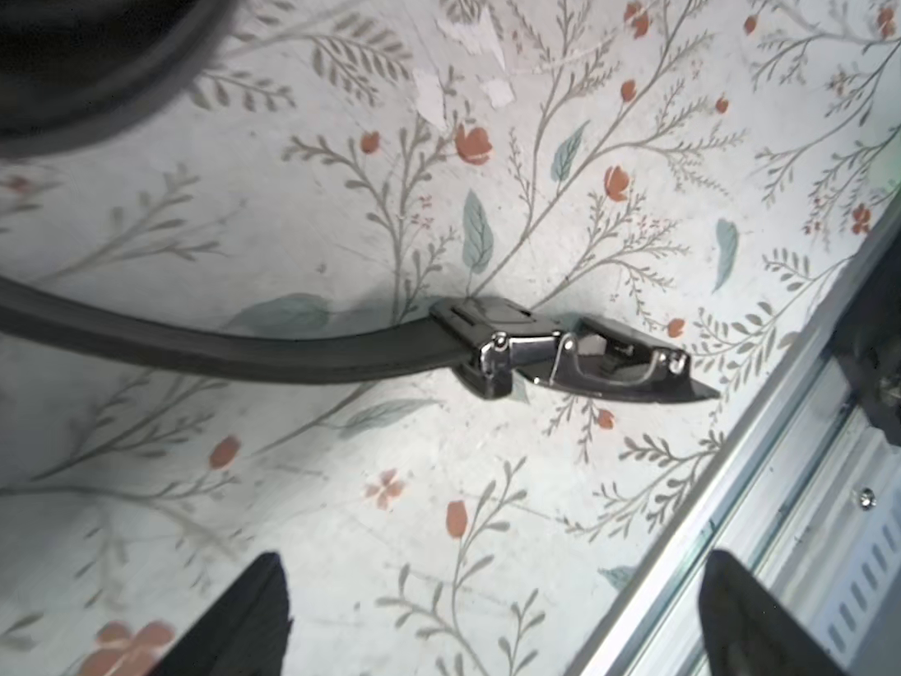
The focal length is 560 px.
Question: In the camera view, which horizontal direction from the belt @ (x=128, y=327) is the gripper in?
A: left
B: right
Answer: B

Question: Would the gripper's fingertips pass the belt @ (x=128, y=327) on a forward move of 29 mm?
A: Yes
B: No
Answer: B

